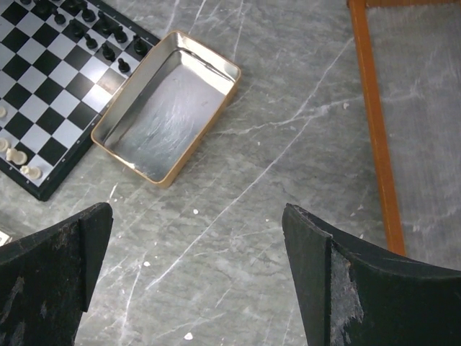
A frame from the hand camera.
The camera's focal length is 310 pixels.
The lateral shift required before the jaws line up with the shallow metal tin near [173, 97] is four centimetres left.
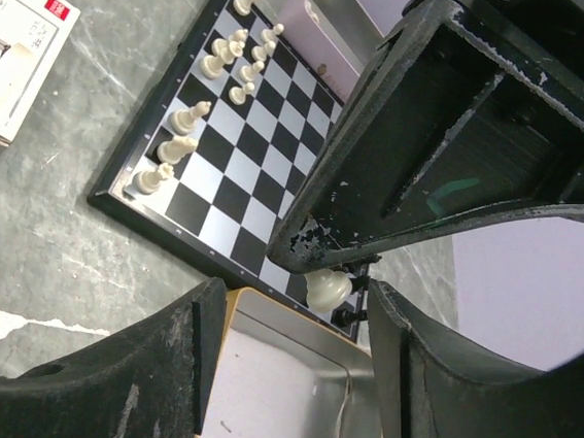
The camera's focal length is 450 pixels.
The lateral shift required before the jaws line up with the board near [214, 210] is seven centimetres left.
